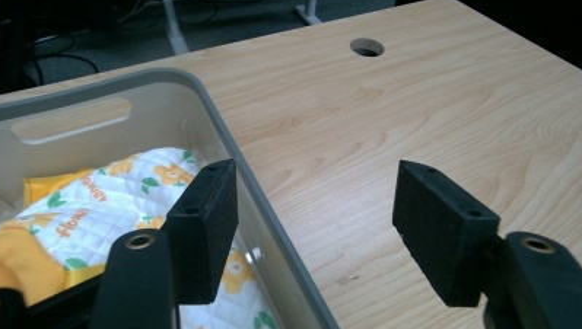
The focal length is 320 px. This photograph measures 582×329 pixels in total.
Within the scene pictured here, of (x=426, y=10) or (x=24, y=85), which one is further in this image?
(x=24, y=85)

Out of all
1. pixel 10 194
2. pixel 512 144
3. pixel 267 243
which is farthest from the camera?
pixel 512 144

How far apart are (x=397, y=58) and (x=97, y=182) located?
15.50 inches

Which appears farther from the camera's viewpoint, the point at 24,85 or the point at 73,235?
the point at 24,85

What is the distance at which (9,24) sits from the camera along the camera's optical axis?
1.364 m

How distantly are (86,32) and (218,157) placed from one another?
1.768 meters

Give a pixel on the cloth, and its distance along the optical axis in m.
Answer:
(110, 203), 0.229 m

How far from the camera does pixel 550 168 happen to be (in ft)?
1.087

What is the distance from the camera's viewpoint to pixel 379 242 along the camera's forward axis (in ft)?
0.875

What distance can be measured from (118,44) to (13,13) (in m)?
0.426

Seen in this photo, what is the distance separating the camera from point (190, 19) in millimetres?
1725

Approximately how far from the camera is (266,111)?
1.177 feet

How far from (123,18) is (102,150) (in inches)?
66.42

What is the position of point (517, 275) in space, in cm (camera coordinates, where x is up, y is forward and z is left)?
(-2.1, 6.0, -4.2)

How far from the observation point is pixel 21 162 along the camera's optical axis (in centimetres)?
24.2

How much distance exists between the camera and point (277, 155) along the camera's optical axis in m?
0.320

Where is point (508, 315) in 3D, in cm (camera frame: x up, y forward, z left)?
(-3.0, 6.4, -4.4)

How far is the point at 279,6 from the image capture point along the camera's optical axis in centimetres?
188.5
